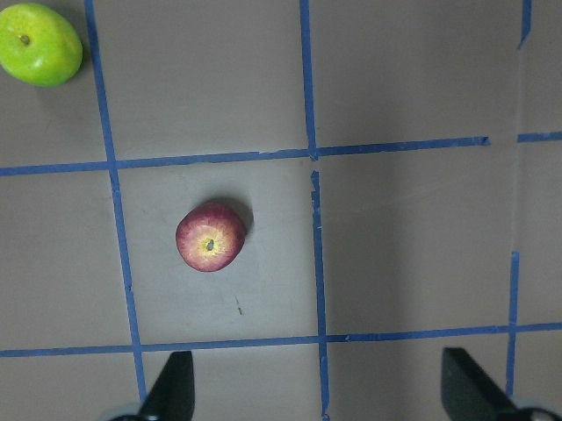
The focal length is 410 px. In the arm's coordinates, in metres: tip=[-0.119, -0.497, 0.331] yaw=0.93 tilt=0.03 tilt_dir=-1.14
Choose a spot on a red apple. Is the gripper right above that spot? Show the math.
Red apple: at (212, 238)
Where the gripper would land: (299, 221)
Offset right in the picture ≈ -0.095 m
Offset up in the picture ≈ -0.008 m
Picture right, in the arm's axes = (cos(yaw), sin(yaw)) = (cos(0.93), sin(0.93)) = (0.598, 0.802)
Picture up, in the arm's axes = (-sin(yaw), cos(yaw)) = (-0.802, 0.598)
Move = offset right × picture right + offset up × picture up = -0.095 × (0.598, 0.802) + (-0.008) × (-0.802, 0.598) = (-0.050, -0.081) m
Target = tip + move = (-0.119, -0.497) + (-0.050, -0.081) = (-0.169, -0.578) m
Length of the move = √((-0.050)² + (-0.081)²) = 0.095 m
Lined up (within 0.02 m)? 0.095 ≥ 0.02, so no
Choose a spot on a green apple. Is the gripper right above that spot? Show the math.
Green apple: at (40, 45)
Where the gripper would land: (299, 221)
Offset right in the picture ≈ -0.259 m
Offset up in the picture ≈ 0.195 m
Picture right, in the arm's axes = (cos(yaw), sin(yaw)) = (cos(0.93), sin(0.93)) = (0.598, 0.802)
Picture up, in the arm's axes = (-sin(yaw), cos(yaw)) = (-0.802, 0.598)
Move = offset right × picture right + offset up × picture up = -0.259 × (0.598, 0.802) + 0.195 × (-0.802, 0.598) = (-0.311, -0.091) m
Target = tip + move = (-0.119, -0.497) + (-0.311, -0.091) = (-0.430, -0.588) m
Length of the move = √((-0.311)² + (-0.091)²) = 0.324 m
Lined up (within 0.02 m)? 0.324 ≥ 0.02, so no
